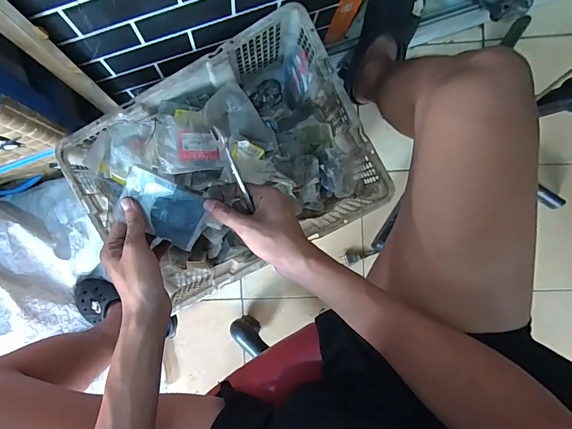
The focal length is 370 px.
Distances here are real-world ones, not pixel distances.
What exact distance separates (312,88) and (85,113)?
63.0 centimetres

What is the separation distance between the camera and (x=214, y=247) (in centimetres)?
70.0

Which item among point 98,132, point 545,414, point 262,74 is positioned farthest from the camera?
point 262,74

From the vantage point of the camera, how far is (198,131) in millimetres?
661

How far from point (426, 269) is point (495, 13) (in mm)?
765

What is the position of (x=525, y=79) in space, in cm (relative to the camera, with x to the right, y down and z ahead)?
(22.8, -13.0, 41.5)

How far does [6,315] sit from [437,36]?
1.166m

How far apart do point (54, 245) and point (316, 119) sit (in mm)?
618

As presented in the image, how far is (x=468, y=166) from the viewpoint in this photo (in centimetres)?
40.0

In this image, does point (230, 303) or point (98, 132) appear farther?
point (230, 303)

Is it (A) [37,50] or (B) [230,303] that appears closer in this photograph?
(A) [37,50]

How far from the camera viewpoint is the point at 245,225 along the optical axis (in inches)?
15.39

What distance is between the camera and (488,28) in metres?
1.038

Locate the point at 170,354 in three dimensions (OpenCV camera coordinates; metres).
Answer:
(-0.298, 0.361, 0.896)

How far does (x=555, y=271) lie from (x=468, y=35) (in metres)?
0.639

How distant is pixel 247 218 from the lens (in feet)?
1.306

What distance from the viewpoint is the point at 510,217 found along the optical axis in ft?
1.332

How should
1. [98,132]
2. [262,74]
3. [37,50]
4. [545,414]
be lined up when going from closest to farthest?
[545,414] < [37,50] < [98,132] < [262,74]

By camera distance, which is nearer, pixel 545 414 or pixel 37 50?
pixel 545 414

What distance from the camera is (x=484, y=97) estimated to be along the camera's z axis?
0.393m

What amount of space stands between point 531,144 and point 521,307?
162 millimetres

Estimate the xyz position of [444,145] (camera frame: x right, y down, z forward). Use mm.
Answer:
(153, -67, 407)

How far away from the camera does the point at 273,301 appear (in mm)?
930
